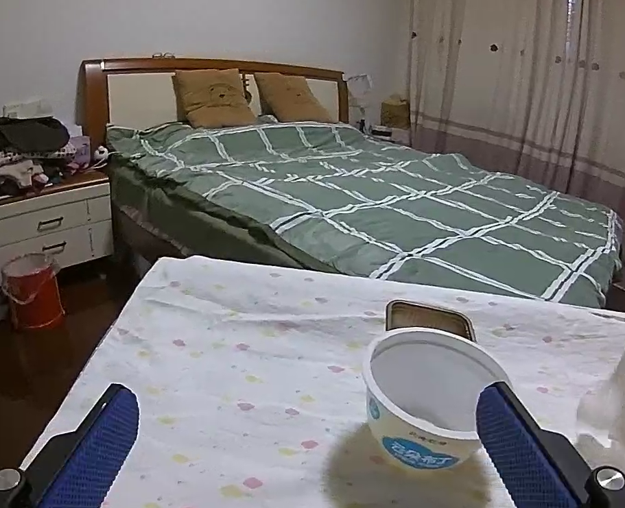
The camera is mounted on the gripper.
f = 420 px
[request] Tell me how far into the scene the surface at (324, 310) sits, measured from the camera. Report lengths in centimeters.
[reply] Close to 35.0 cm.
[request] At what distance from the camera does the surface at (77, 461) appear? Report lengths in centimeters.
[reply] Close to 7.3 cm.
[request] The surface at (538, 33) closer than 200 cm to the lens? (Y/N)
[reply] N.
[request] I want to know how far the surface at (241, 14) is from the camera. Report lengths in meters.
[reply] About 2.276 m.
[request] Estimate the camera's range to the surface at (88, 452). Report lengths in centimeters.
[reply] Its depth is about 7.8 cm.
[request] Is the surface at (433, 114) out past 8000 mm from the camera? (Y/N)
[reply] N.
